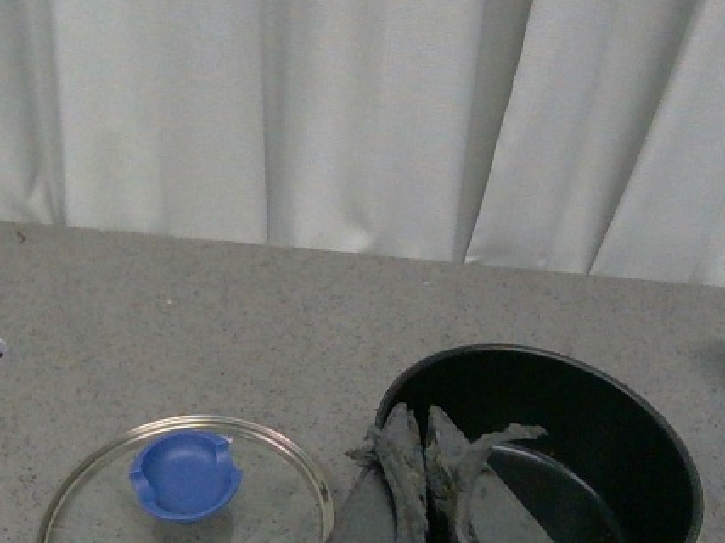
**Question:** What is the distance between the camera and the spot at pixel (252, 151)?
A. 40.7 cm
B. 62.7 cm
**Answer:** B

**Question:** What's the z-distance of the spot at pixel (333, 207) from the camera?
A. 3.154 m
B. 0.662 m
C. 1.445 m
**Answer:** B

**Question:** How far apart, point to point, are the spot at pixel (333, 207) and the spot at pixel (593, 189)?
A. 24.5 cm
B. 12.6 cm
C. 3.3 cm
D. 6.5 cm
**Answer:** A

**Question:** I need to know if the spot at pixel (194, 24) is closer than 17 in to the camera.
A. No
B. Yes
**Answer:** A

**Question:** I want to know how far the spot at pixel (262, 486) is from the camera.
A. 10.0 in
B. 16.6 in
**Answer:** B

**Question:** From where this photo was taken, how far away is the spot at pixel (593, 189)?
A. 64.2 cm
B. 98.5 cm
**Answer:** A

